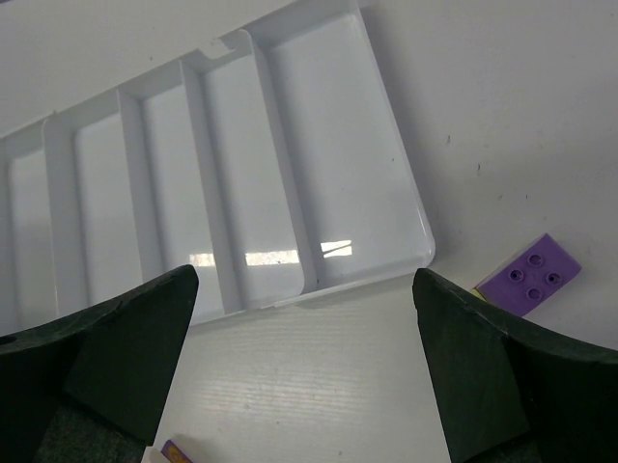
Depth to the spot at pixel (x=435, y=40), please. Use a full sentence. From the viewpoint of this photo, the spot at pixel (x=435, y=40) is 13.3 inches away.
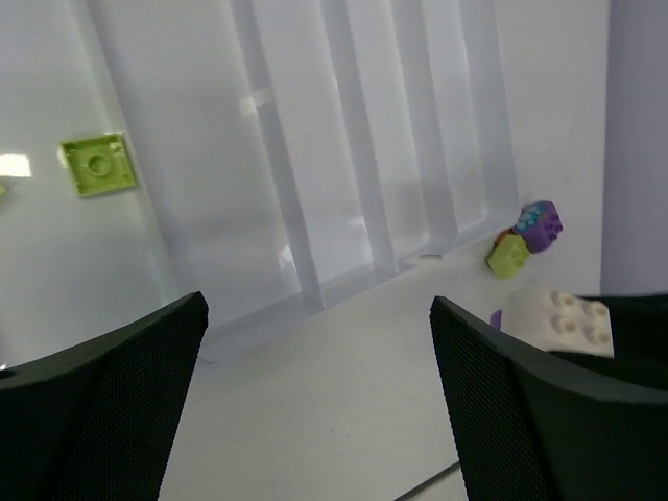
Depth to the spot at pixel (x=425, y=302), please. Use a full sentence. From the viewpoint of this photo, the spot at pixel (x=425, y=302) is 17.1 inches away.
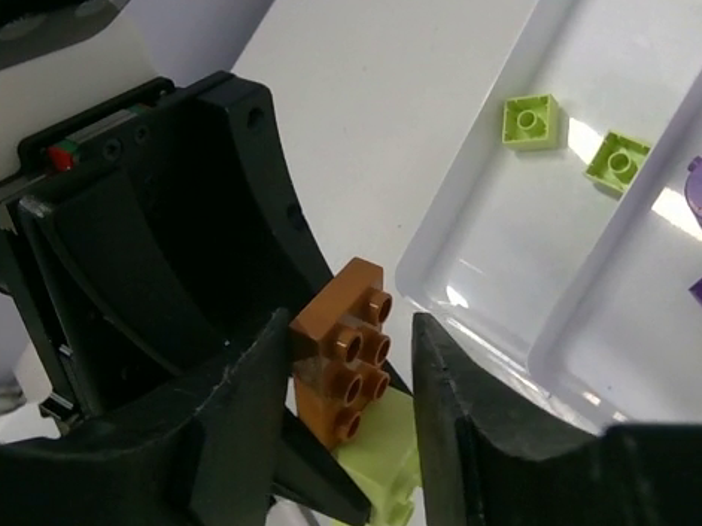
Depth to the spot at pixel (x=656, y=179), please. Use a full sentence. From the viewpoint of this photo, the spot at pixel (x=656, y=179) is 13.7 inches away.
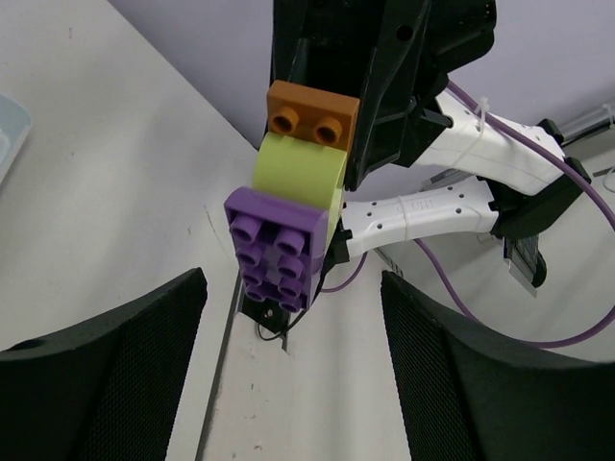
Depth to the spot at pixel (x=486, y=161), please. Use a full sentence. From the viewpoint of this photo, the spot at pixel (x=486, y=161) is 15.6 inches away.
